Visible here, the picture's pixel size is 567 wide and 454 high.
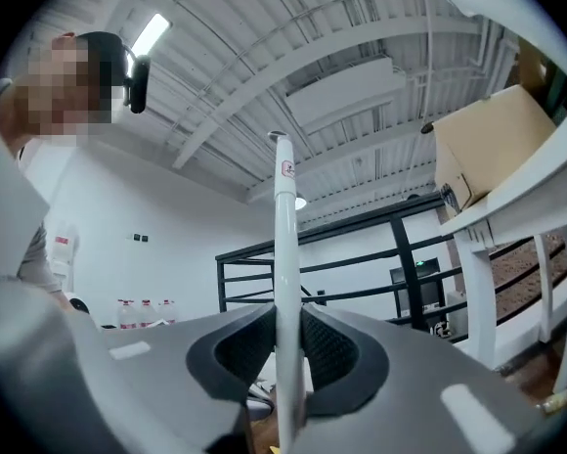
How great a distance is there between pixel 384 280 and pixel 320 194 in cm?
360.3

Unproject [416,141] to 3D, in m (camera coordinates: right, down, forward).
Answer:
(2.747, -1.846, 2.151)

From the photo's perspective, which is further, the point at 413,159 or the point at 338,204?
the point at 338,204

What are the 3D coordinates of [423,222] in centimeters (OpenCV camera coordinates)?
(475.2, -20.5, 378.1)

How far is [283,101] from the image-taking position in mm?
1704

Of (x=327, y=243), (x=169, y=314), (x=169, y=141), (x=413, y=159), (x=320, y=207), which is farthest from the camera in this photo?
(x=327, y=243)

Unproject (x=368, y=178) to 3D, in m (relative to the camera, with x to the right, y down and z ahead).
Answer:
(2.265, -1.335, 3.523)

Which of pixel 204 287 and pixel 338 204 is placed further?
pixel 338 204

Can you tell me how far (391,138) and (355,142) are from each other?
0.66 metres

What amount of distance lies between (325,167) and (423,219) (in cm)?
419.3

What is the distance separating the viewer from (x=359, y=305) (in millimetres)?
4343

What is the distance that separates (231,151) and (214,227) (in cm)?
145.3

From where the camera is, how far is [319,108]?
1560 millimetres

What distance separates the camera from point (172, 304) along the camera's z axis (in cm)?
166.5

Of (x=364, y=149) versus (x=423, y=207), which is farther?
(x=364, y=149)

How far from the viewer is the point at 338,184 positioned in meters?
3.75

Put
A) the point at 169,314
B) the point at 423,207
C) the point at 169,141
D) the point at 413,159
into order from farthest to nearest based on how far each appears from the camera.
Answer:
the point at 413,159 → the point at 169,141 → the point at 169,314 → the point at 423,207

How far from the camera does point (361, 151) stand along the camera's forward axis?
230.3 cm

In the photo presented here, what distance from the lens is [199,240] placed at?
2.42m

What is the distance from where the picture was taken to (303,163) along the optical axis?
2.88m

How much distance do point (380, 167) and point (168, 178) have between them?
4521mm

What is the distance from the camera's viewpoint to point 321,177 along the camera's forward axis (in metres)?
3.43

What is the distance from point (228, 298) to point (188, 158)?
223.5 cm
